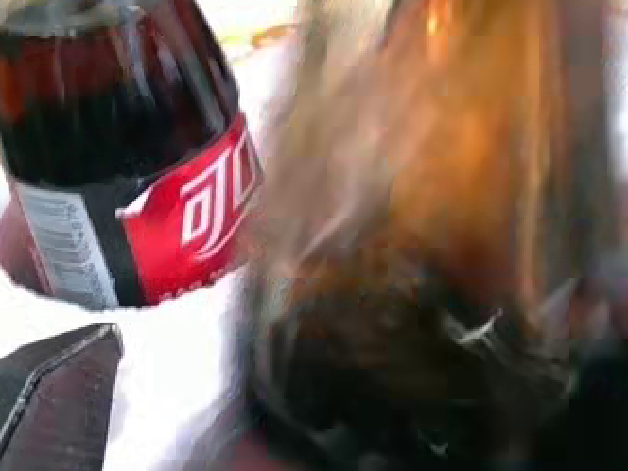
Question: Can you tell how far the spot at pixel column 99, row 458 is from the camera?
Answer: About 83 millimetres from the camera.

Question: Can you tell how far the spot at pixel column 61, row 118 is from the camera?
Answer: About 134 millimetres from the camera.

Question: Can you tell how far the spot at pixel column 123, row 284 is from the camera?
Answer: About 139 millimetres from the camera.

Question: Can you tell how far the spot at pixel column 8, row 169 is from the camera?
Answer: About 145 millimetres from the camera.

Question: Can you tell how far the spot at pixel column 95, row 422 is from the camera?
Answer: About 84 millimetres from the camera.

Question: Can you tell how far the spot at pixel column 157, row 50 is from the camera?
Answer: About 136 millimetres from the camera.

